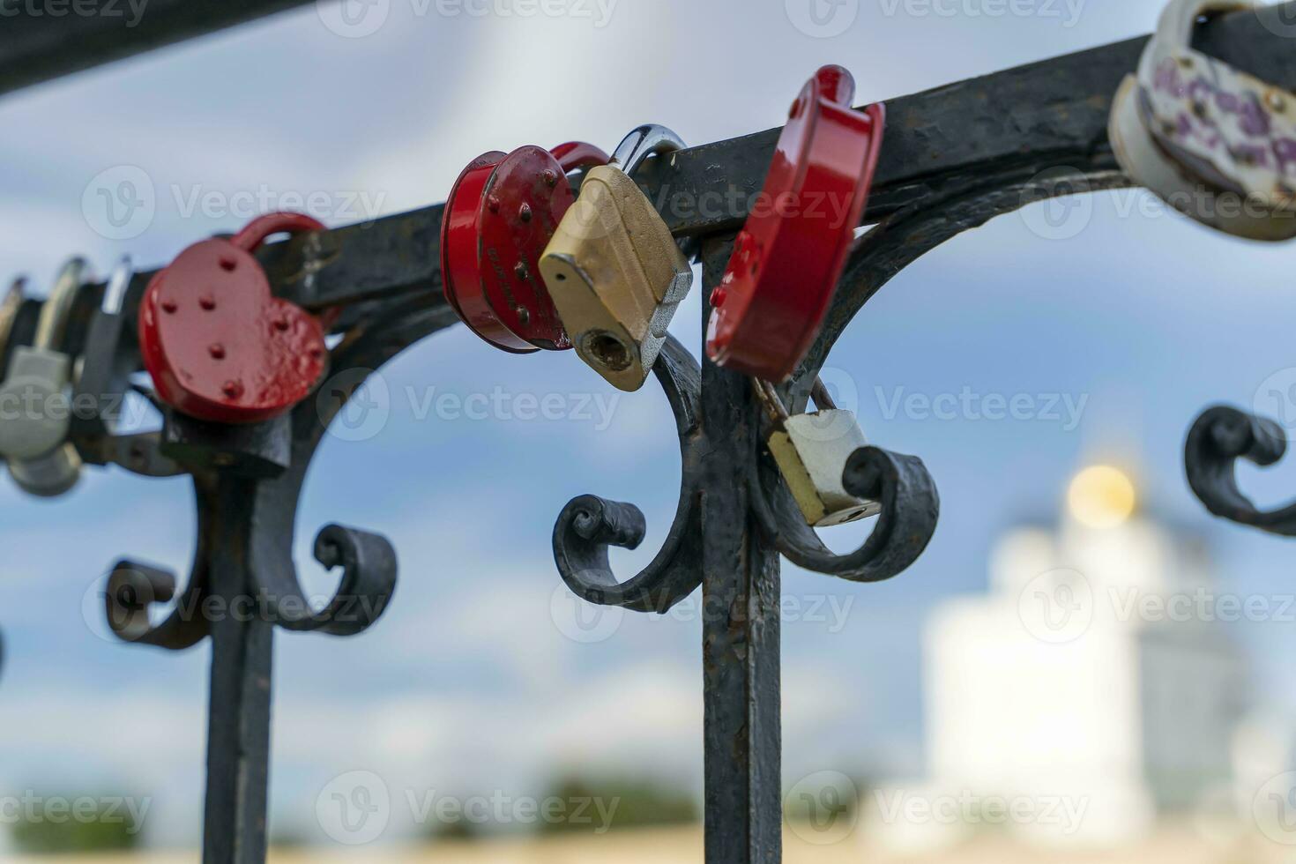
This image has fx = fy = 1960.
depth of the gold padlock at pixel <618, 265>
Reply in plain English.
The gold padlock at pixel <618, 265> lies at roughly 0.53m from the camera.
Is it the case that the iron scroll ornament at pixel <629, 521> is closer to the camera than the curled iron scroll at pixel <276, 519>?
Yep.
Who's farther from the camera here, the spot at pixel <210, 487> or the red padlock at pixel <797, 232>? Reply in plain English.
In this photo, of the spot at pixel <210, 487> and the red padlock at pixel <797, 232>, the more distant one is the spot at pixel <210, 487>.
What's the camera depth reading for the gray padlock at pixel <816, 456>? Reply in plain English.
Looking through the camera, the gray padlock at pixel <816, 456> is about 0.53m away.
